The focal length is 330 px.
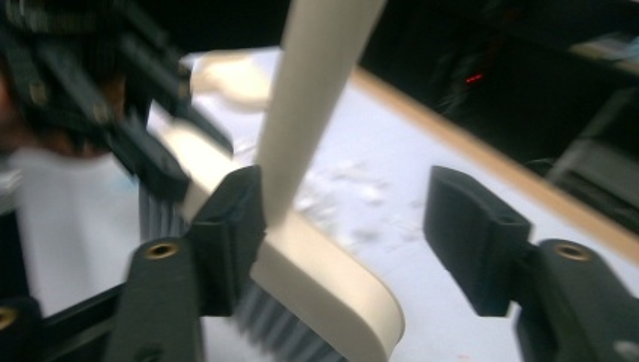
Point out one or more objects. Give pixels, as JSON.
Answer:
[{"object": "handle", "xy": [317, 98]}]

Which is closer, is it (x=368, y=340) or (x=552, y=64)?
(x=368, y=340)

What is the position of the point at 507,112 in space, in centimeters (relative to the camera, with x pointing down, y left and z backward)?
(-36.1, -98.3, -169.1)

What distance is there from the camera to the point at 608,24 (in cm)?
111.0

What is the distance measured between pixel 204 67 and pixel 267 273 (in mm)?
478

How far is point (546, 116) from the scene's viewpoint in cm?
152.3

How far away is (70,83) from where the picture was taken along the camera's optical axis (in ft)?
0.47

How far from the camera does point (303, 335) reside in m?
0.17

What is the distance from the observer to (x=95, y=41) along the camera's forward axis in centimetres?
16.8

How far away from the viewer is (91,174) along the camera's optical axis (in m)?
0.32

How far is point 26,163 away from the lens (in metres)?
0.31

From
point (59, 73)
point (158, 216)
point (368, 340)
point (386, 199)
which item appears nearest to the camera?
point (368, 340)

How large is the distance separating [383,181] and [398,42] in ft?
4.03

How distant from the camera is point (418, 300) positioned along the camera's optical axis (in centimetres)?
27.4

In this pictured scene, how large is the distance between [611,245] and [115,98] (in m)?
0.51

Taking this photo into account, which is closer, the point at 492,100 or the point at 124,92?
the point at 124,92

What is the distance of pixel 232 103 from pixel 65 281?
301mm

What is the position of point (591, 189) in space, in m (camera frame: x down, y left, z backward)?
(0.032, -1.189, -1.410)
